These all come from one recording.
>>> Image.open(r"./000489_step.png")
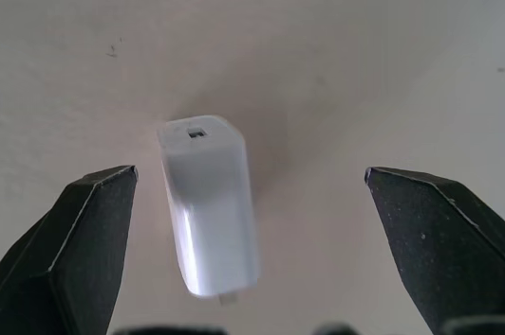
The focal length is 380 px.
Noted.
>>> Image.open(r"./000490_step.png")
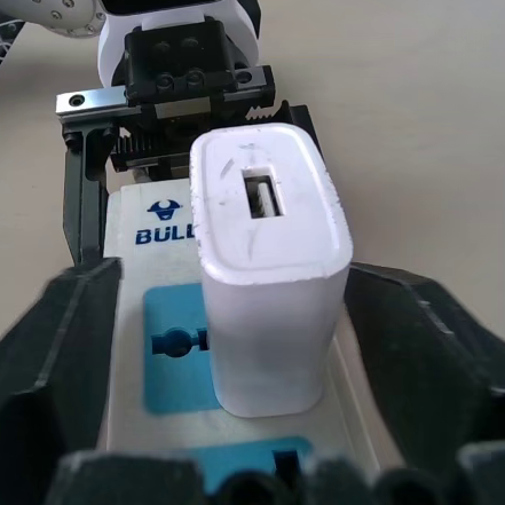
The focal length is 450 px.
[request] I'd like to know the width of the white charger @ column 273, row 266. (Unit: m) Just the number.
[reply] 0.025
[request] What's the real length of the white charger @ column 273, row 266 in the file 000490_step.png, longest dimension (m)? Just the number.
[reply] 0.063
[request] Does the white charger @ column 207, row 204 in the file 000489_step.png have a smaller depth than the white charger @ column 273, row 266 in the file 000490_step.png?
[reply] nope
